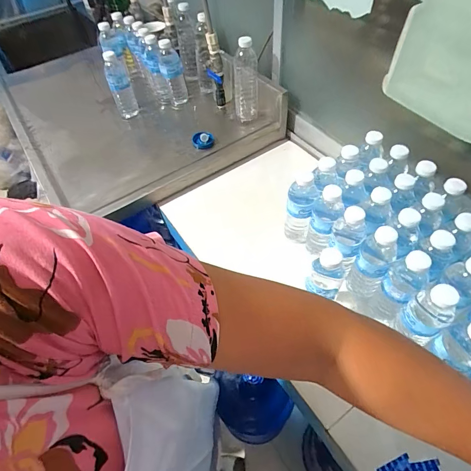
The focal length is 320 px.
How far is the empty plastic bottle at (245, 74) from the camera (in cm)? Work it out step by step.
Endpoints: (245, 35), (245, 123)
Real size ~ 22.9 cm
Apparent size = 123 - 35 = 88 px
Depth = focal length * real size / apparent size = 320 * 22.9 / 88 = 83.3 cm
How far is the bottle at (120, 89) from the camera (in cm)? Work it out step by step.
Endpoints: (108, 50), (131, 118)
Real size ~ 20.1 cm
Apparent size = sqrt((131 - 108)**2 + (118 - 50)**2) = 72 px
Depth = focal length * real size / apparent size = 320 * 20.1 / 72 = 89.3 cm
